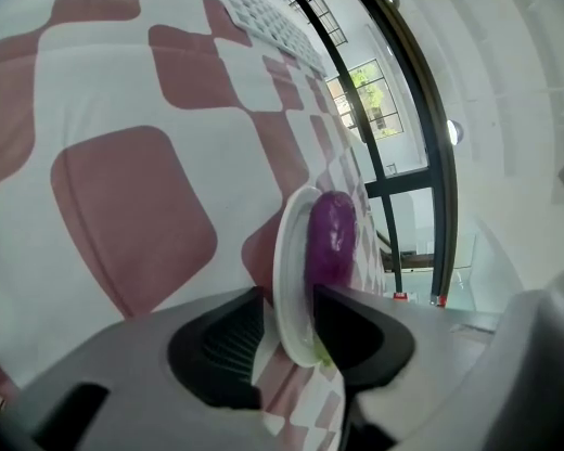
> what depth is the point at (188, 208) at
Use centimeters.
Looks like 8.0 cm.
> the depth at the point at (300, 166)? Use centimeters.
It's 16.6 cm away.
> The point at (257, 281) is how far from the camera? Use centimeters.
Around 10.7 cm.
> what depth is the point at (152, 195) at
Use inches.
2.6 in, roughly.
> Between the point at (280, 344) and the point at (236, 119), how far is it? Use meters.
That's roughly 0.182 m.
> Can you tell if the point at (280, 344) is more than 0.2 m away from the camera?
no
